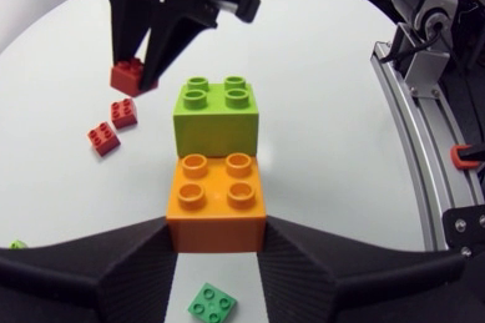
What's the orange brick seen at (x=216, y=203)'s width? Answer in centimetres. 3.1 centimetres
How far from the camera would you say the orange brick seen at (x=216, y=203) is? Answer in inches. 3.5 inches
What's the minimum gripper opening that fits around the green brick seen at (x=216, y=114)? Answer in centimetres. 3.0 centimetres
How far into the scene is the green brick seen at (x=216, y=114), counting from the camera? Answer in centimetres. 10.0 centimetres
